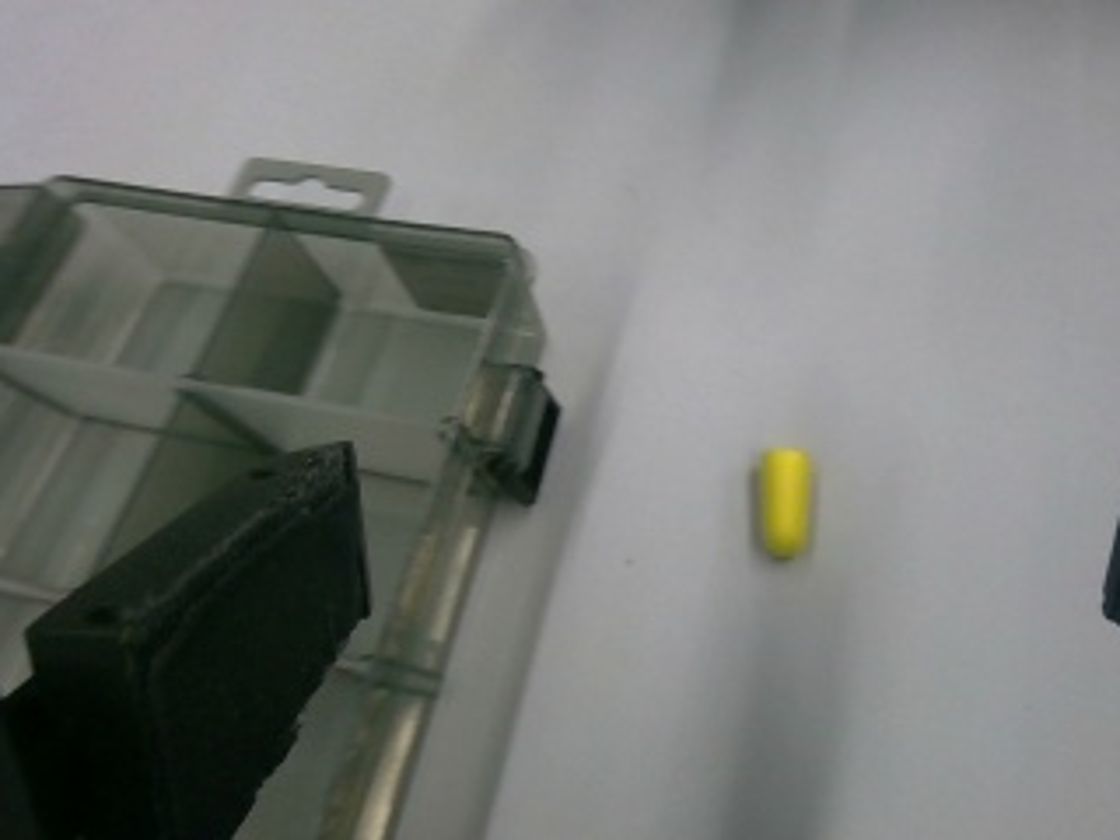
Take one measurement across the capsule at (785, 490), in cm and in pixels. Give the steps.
True size ≈ 2.5 cm
Endpoints: (785, 449), (785, 558)
Size in the image = 558 - 449 = 109 px
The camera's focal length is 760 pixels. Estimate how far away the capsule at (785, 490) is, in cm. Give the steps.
Distance from the camera = focal length × true size / size in the image = 760 × 2.5 / 109 = 17.4 cm
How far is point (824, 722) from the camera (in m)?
0.17
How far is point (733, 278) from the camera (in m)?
0.22
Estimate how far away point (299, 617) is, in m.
0.07
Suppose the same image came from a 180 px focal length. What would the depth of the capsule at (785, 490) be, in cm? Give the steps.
Distance from the camera = focal length × true size / size in the image = 180 × 2.5 / 109 = 4.1 cm
